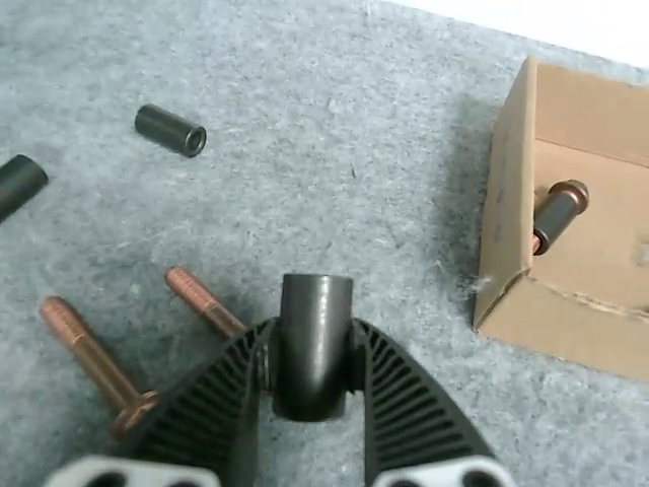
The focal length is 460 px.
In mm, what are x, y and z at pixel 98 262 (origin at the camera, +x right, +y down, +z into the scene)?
(-105, 8, 202)

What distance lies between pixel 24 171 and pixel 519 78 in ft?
0.842

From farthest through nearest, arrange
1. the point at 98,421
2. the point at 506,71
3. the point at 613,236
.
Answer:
1. the point at 506,71
2. the point at 613,236
3. the point at 98,421

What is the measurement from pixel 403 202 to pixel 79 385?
16.9 centimetres

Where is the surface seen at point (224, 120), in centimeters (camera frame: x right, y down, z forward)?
(-6.6, -7.3, 27.1)

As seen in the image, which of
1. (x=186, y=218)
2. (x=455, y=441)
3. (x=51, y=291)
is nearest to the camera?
(x=455, y=441)

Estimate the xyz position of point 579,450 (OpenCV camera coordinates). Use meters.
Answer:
(0.094, 0.080, 0.177)

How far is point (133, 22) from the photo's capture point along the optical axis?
32.3cm

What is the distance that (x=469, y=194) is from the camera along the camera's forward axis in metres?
0.256

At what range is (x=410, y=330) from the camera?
7.86 inches

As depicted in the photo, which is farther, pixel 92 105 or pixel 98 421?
pixel 92 105

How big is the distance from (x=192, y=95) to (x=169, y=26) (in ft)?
0.270

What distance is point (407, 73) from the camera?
1.063 ft

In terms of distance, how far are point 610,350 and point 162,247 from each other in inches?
7.72

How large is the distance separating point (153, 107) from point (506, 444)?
23.3cm

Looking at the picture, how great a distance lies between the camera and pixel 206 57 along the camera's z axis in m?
0.308

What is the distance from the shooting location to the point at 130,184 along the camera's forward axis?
0.232 meters

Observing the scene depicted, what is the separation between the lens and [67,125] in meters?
0.253

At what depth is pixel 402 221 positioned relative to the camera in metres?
0.238

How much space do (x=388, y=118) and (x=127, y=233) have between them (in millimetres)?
169

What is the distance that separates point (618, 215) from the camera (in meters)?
0.257

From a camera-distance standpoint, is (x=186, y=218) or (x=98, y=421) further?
(x=186, y=218)

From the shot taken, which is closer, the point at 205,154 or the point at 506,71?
the point at 205,154
